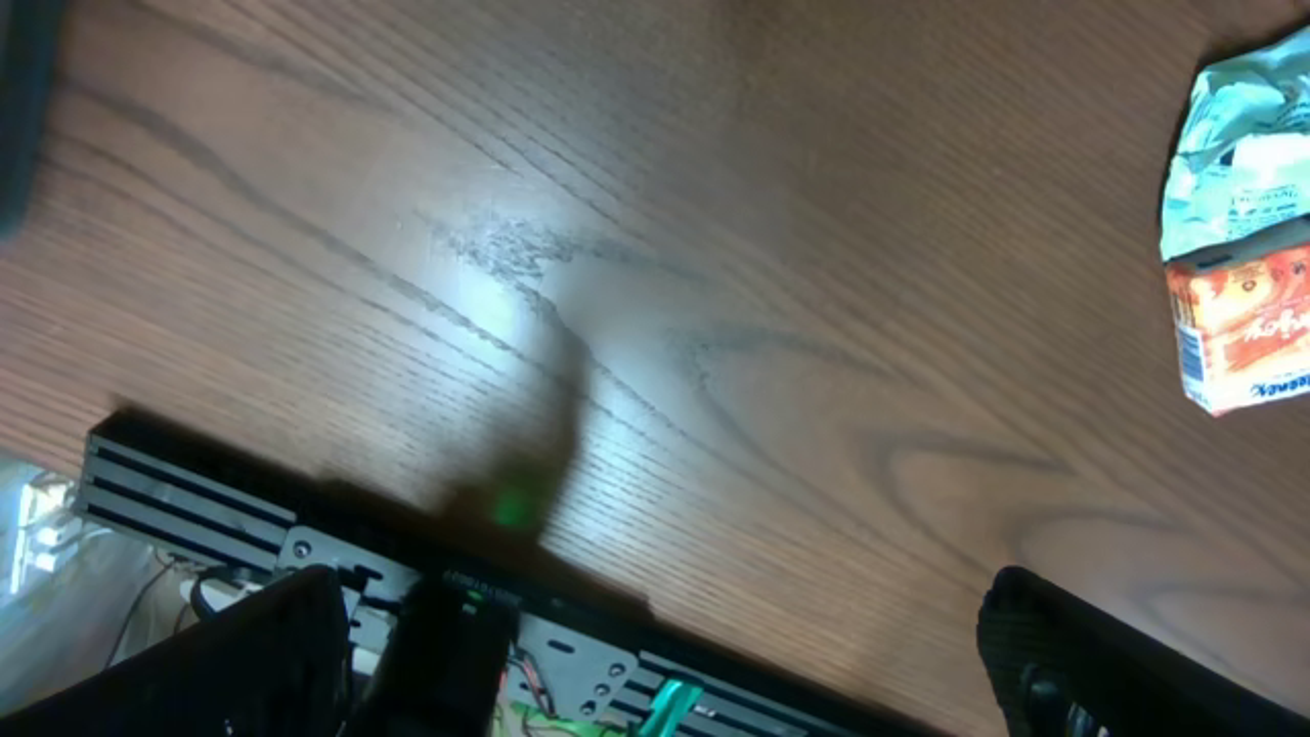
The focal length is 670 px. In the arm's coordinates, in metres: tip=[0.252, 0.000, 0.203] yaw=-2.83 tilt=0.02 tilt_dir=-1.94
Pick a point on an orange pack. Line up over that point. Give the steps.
Orange pack: at (1239, 283)
Where the gripper would land: (653, 233)
Gap right in the image ≈ 0.244 m
Gap up in the image ≈ -0.010 m
Image right, in the arm's axes = (cos(yaw), sin(yaw)) = (cos(-2.83), sin(-2.83)) = (-0.952, -0.307)
Image up, in the arm's axes = (-sin(yaw), cos(yaw)) = (0.307, -0.952)
Move = gap right · image right + gap up · image up = 0.244 · (-0.952, -0.307) + (-0.010) · (0.307, -0.952) = (-0.235, -0.065) m
Goal = tip + move = (0.252, 0.000) + (-0.235, -0.065) = (0.017, -0.065) m
Distance to move = √((-0.235)² + (-0.065)²) = 0.244 m
Lined up before the move (within 0.02 m)? 0.244 ≥ 0.02, so no
